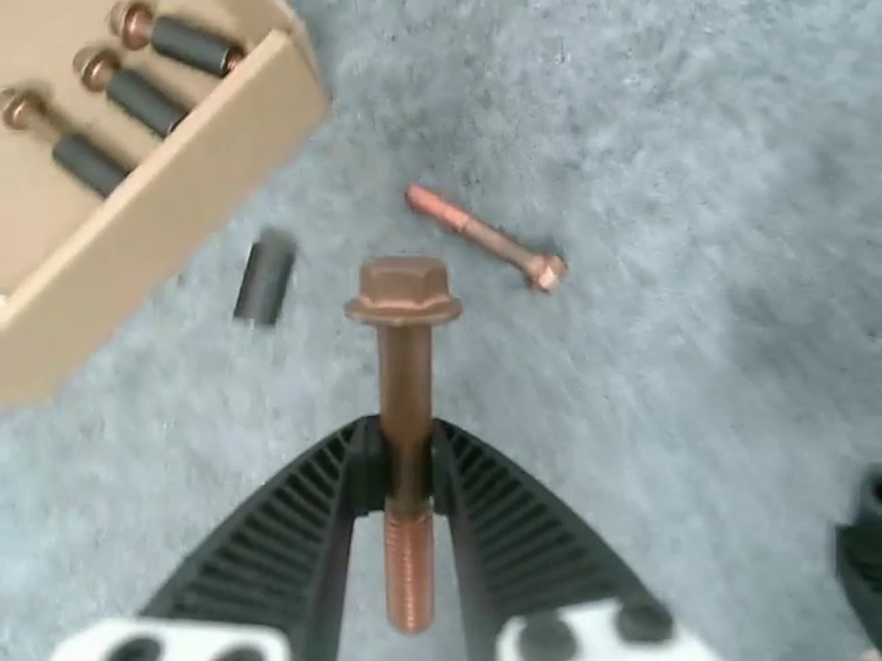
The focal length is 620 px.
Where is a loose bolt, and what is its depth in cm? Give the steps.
Pixel: (483, 237)
Opposite edges: (407, 199), (559, 279)
Apparent size = √((559 - 407)² + (279 - 199)²) = 172 px
Physical size ≈ 7.3 cm
Depth = focal length · physical size / apparent size = 620 · 7.3 / 172 = 26.3 cm
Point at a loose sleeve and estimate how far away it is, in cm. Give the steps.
Pixel: (266, 276)
Opposite edges: (244, 271), (288, 283)
Apparent size = √((288 - 244)² + (283 - 271)²) = 46 px
Physical size ≈ 1.8 cm
Depth = focal length · physical size / apparent size = 620 · 1.8 / 46 = 24.3 cm
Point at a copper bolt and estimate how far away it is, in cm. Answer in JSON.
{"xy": [404, 358], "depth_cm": 11.8}
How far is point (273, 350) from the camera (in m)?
0.272
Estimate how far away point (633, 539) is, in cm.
26.4
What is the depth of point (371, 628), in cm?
26.7
